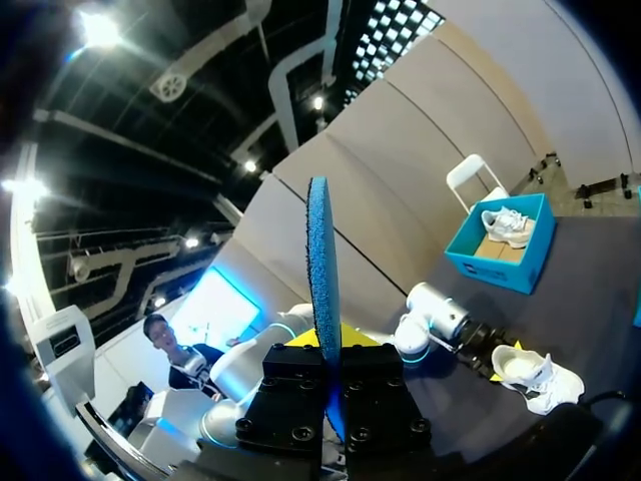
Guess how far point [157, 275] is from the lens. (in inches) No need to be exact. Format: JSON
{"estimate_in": 196}

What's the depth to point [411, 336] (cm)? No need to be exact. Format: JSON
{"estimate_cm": 49}

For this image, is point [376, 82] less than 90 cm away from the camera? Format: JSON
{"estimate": false}

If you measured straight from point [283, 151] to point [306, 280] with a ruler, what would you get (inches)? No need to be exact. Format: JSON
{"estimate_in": 188}

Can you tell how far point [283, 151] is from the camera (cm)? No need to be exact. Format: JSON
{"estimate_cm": 546}

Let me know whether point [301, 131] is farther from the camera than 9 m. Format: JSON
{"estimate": false}

